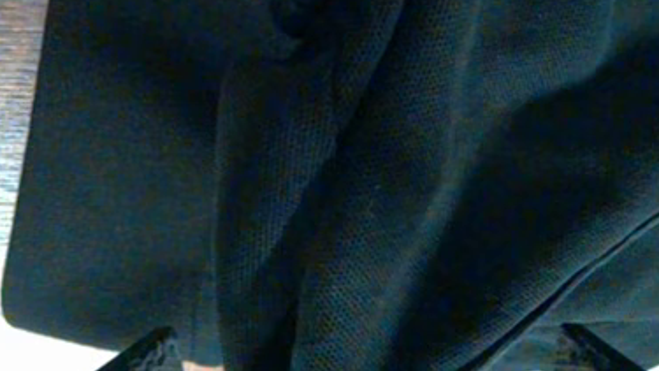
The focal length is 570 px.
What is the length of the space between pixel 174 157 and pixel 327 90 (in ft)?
0.188

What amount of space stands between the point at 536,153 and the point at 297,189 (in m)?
0.062

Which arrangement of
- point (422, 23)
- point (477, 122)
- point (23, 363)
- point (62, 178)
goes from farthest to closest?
point (23, 363)
point (62, 178)
point (477, 122)
point (422, 23)

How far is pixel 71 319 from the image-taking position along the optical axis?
0.185 metres

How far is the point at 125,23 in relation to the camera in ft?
0.453

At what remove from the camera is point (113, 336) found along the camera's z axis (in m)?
0.187

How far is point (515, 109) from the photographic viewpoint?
136mm

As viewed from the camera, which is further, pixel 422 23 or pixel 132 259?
pixel 132 259

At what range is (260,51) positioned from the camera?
0.133 meters

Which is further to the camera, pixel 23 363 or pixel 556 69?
pixel 23 363

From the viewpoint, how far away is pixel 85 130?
15.3 cm

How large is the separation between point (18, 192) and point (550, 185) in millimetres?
145

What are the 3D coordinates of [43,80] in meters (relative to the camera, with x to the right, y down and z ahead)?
(-0.073, -0.027, 0.150)

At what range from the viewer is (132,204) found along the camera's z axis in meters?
0.162

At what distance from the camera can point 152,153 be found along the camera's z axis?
154mm

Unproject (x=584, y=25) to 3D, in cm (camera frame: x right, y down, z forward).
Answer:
(6.1, -3.8, 13.0)

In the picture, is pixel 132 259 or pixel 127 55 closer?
pixel 127 55

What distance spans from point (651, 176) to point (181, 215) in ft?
0.407

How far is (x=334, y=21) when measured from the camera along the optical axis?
0.117 m

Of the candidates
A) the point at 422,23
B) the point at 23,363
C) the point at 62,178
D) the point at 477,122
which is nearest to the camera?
the point at 422,23

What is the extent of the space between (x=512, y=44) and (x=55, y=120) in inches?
4.63

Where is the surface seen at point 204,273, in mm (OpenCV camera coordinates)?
(-37, 26, 174)

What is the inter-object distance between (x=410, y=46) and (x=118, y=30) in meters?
0.072
